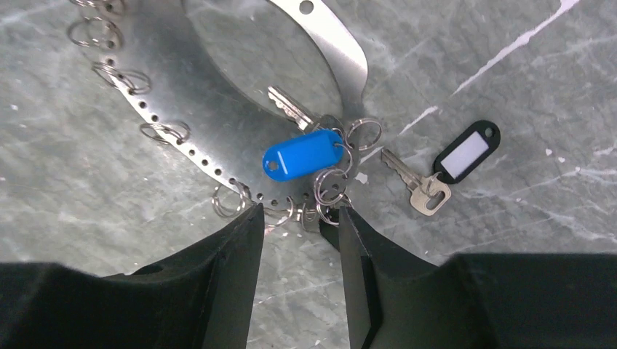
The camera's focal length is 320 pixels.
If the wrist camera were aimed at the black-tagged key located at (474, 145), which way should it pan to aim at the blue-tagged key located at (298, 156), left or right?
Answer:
left
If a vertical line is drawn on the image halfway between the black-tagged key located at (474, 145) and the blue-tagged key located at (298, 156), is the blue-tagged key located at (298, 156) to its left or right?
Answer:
left
